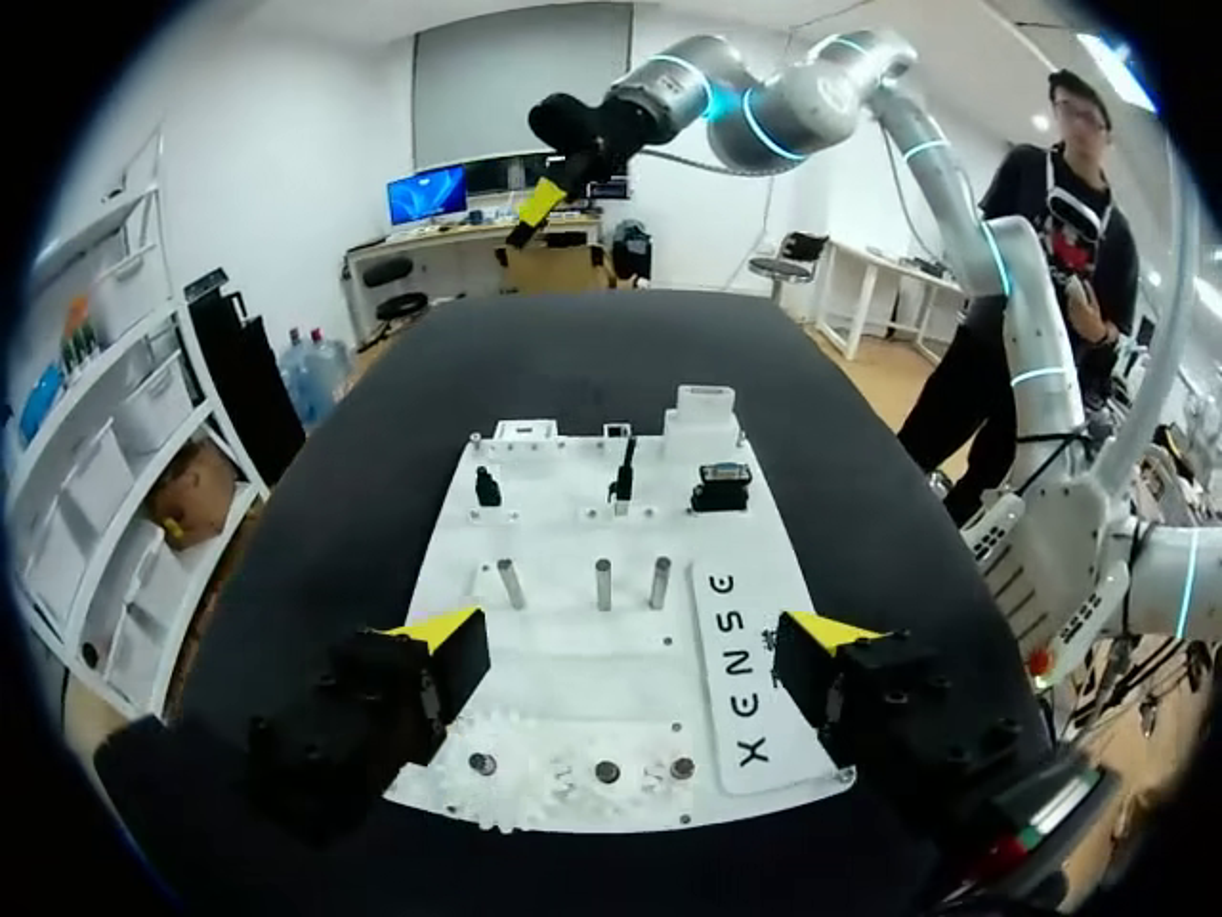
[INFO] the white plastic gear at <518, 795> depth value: 12.9 cm
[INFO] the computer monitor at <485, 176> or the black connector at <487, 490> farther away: the computer monitor
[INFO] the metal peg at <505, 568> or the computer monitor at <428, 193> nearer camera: the metal peg
